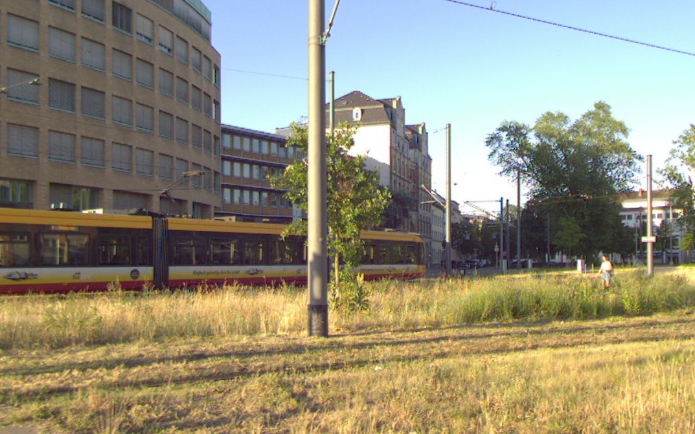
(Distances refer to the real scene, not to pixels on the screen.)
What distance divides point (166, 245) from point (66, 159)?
21.7 m

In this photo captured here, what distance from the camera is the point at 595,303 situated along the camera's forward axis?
1651cm

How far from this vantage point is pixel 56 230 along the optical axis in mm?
26082

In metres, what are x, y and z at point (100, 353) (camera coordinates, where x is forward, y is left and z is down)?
(8.58, 3.41, 1.81)

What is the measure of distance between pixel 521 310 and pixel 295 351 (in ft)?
25.9

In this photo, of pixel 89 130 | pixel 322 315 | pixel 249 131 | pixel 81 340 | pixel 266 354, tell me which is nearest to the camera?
pixel 266 354

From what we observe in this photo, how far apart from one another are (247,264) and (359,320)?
18.9m

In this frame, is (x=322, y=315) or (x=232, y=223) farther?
(x=232, y=223)

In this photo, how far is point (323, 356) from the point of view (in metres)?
8.58

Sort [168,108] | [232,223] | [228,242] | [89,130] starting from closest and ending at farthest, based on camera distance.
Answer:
[232,223], [228,242], [89,130], [168,108]

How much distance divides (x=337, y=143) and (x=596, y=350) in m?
9.31

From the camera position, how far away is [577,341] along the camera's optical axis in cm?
943

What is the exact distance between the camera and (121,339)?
9762mm

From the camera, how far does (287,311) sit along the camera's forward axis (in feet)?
41.1

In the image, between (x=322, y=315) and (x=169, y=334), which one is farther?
(x=322, y=315)

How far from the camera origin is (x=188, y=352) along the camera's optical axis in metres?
8.96

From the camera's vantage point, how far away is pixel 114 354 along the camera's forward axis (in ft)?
28.1

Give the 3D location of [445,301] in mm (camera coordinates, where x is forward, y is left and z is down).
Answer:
(14288, -2178, 1816)

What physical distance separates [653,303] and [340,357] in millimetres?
11566

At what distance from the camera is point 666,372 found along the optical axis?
23.1 ft

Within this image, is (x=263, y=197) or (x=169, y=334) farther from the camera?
(x=263, y=197)

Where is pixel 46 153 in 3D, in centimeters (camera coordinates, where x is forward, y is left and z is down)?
(4355, 2086, -422)

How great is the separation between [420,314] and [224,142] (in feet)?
207
